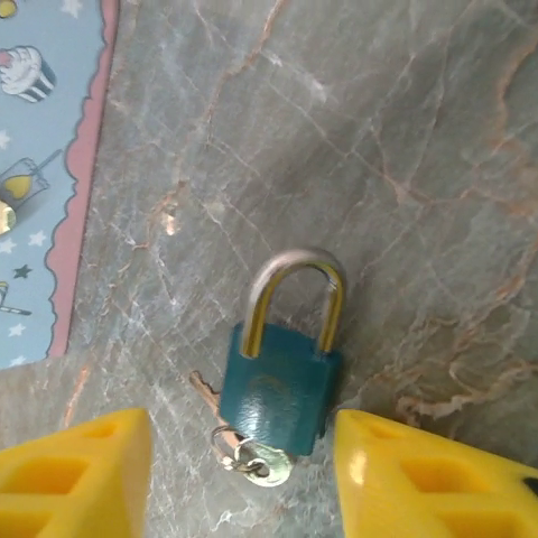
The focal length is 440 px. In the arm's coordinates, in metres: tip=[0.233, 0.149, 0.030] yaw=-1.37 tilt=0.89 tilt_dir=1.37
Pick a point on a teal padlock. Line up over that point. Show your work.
Teal padlock: pixel (281, 383)
Going straight down, the gripper lands at: (259, 423)
Offset right in the image ~ 0.003 m
Offset up in the image ~ 0.009 m
Image right, in the arm's axes = (cos(yaw), sin(yaw)) = (cos(-1.37), sin(-1.37)) = (0.199, -0.980)
Image up, in the arm's axes = (-sin(yaw), cos(yaw)) = (0.980, 0.199)
Move = offset right * image right + offset up * image up = 0.003 * (0.199, -0.980) + 0.009 * (0.980, 0.199) = (0.009, -0.001) m
Target = tip + move = (0.233, 0.149) + (0.009, -0.001) = (0.242, 0.148) m
Distance to move = sqrt(0.009**2 + (-0.001)**2) = 0.009 m
Already lined up (within 0.02 m)? 0.009 < 0.02, so yes
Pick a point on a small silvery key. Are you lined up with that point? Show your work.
Small silvery key: pixel (267, 462)
Going straight down, the gripper lands at: (259, 423)
Offset right in the image ~ -0.005 m
Offset up in the image ~ -0.015 m
Image right, in the arm's axes = (cos(yaw), sin(yaw)) = (cos(-1.37), sin(-1.37)) = (0.199, -0.980)
Image up, in the arm's axes = (-sin(yaw), cos(yaw)) = (0.980, 0.199)
Move = offset right * image right + offset up * image up = -0.005 * (0.199, -0.980) + (-0.015) * (0.980, 0.199) = (-0.016, 0.002) m
Target = tip + move = (0.233, 0.149) + (-0.016, 0.002) = (0.217, 0.151) m
Distance to move = sqrt((-0.016)**2 + 0.002**2) = 0.016 m
Lined up (within 0.02 m)? 0.016 < 0.02, so yes
